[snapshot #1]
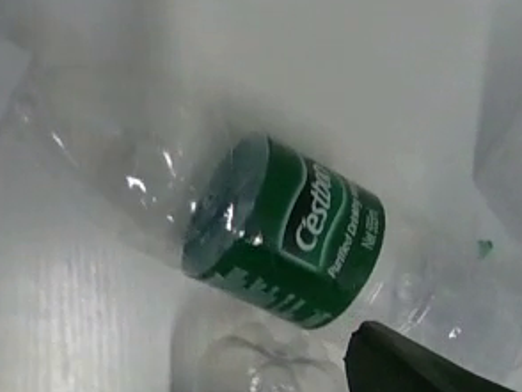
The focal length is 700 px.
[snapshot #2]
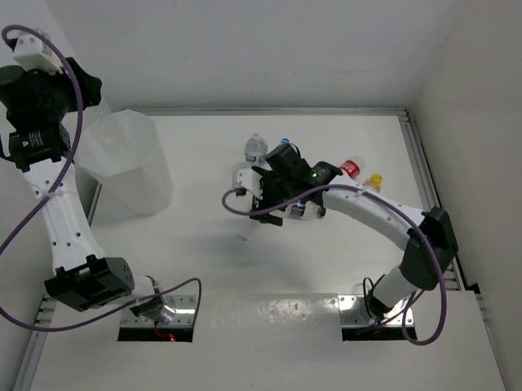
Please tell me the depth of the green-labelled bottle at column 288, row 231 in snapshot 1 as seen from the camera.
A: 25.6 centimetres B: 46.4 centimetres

A

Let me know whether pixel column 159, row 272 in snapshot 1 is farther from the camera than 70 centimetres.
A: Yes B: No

B

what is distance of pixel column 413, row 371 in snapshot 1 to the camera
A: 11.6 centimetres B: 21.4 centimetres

A

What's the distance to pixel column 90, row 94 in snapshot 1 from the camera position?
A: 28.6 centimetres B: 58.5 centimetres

A

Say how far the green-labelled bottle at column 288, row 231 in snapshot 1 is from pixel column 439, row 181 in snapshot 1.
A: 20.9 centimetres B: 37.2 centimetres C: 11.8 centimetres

C

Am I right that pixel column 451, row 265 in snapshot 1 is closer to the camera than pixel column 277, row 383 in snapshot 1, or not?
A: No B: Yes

A

